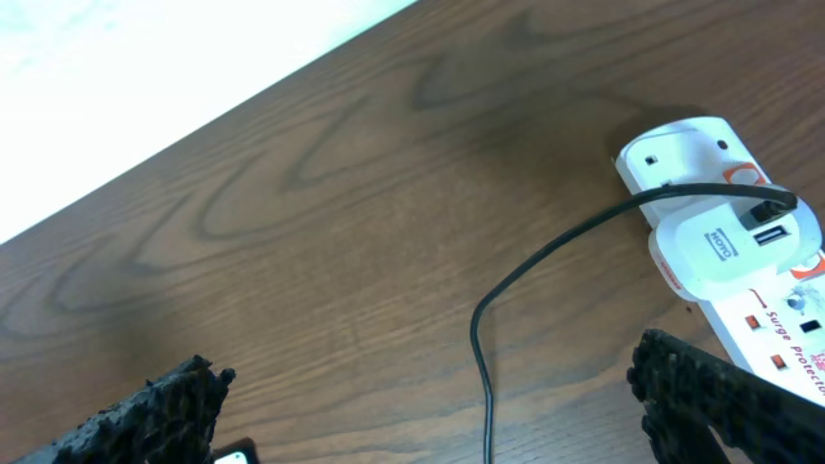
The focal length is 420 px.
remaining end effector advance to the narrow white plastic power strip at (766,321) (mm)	115
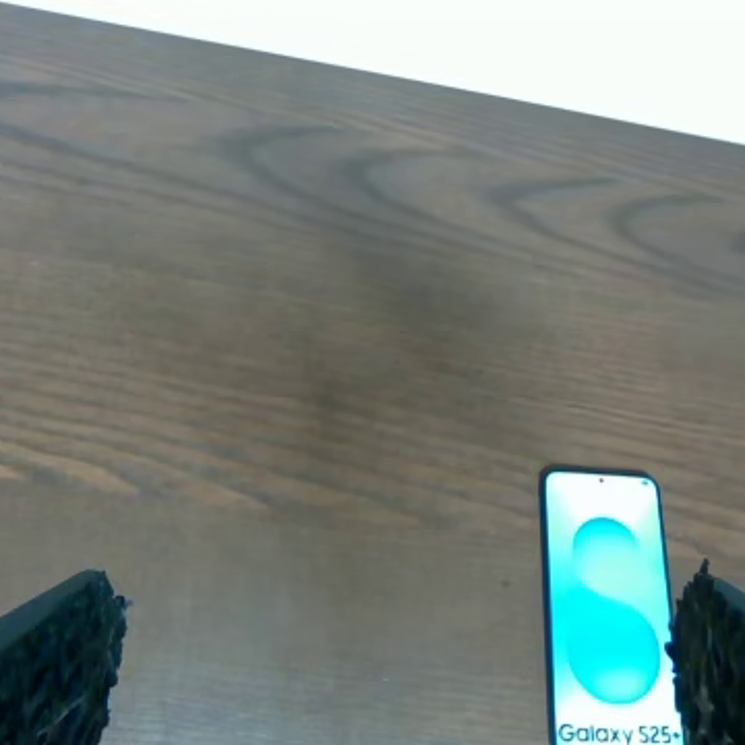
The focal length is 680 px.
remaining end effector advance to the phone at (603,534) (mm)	248
